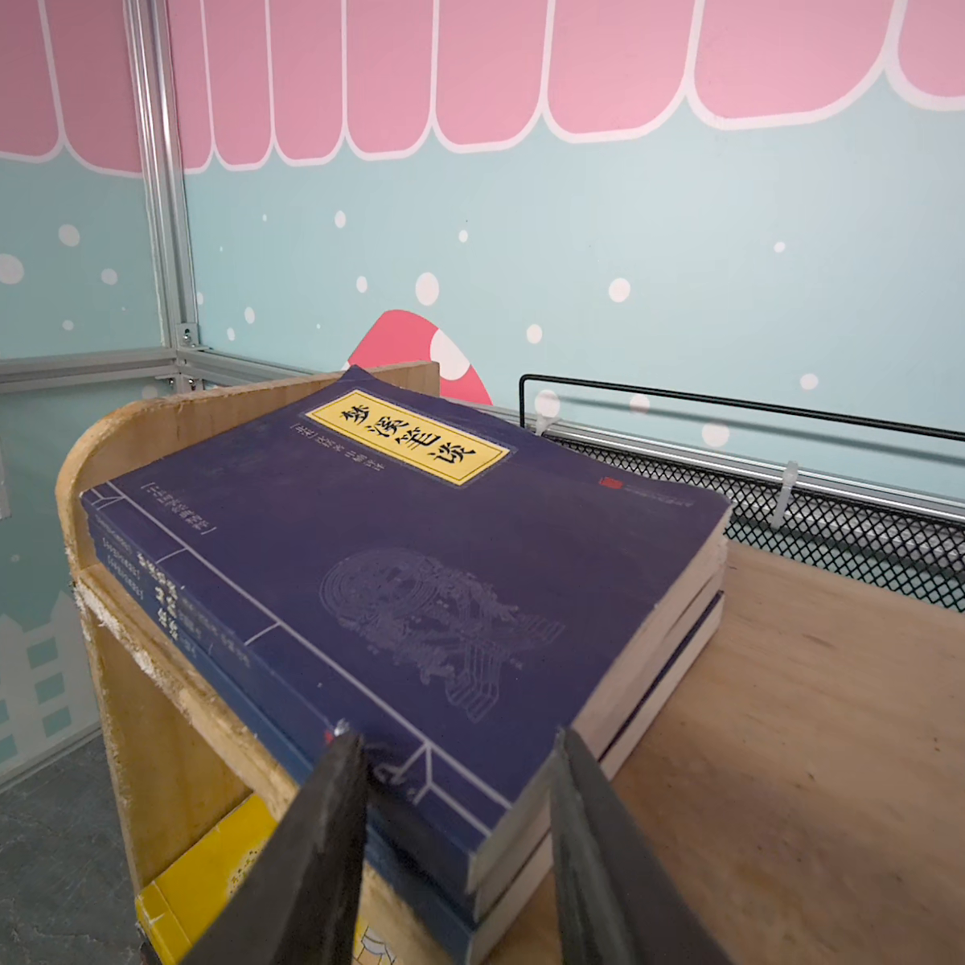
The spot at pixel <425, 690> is 2.9 cm above the shelf.
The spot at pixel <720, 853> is 0.0 cm above the shelf.
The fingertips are 2.8 cm off the shelf.
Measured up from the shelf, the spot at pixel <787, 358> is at 5.7 cm.
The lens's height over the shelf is 10.7 cm.
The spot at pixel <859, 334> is 7.5 cm above the shelf.
